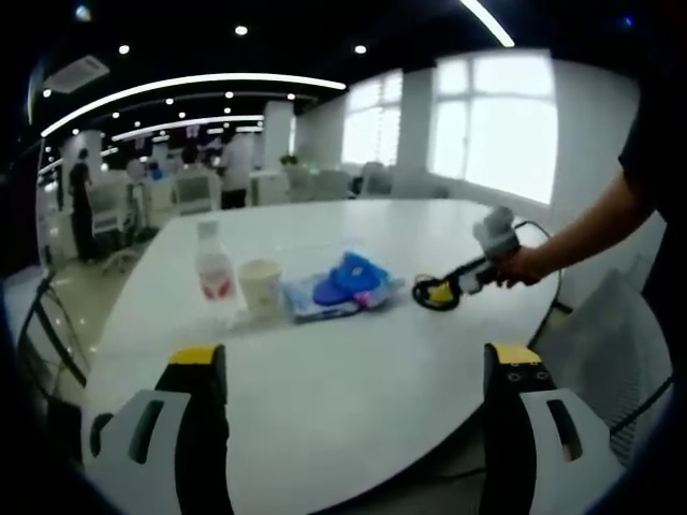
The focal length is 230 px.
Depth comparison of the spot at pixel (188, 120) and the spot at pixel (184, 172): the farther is the spot at pixel (188, 120).
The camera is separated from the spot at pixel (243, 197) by 2.61 meters.
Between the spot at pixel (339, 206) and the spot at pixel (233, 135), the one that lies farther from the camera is the spot at pixel (233, 135).
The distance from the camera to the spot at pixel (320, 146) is 5.36 meters.
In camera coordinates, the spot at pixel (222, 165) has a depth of 2.31 meters.
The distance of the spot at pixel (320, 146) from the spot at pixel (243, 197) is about 3.44 meters.
